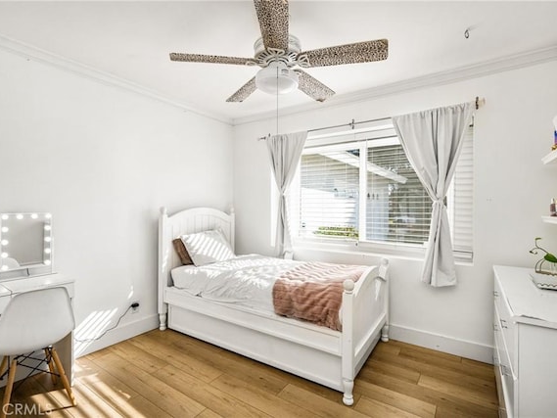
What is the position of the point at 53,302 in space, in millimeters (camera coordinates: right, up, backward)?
(-1456, -607, -1811)

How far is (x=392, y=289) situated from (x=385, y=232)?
0.60 m

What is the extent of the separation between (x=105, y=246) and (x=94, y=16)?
1.90m

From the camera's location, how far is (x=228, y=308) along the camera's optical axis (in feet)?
8.67

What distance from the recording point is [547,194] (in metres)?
2.35

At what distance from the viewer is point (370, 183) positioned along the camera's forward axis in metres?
3.30

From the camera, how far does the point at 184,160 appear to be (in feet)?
11.5

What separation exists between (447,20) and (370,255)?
210 centimetres

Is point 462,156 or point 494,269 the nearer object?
point 494,269

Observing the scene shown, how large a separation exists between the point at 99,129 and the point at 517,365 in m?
3.37

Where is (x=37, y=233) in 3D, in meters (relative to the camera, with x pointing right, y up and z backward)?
(-1.94, -0.20, -2.25)

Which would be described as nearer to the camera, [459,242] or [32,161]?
[32,161]

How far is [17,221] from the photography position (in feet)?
7.04

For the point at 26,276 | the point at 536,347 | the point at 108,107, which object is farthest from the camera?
the point at 108,107

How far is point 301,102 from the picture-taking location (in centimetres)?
348

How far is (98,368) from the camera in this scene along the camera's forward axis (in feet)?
7.76

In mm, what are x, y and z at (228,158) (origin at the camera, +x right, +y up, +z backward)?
(-728, 734, -4154)

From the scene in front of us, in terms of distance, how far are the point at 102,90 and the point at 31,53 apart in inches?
21.9

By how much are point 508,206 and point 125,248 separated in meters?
3.52

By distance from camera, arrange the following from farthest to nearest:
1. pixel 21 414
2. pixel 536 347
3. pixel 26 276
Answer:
pixel 26 276, pixel 21 414, pixel 536 347

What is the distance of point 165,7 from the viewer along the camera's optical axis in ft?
5.86

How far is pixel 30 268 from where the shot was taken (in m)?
2.23

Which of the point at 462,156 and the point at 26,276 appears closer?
the point at 26,276
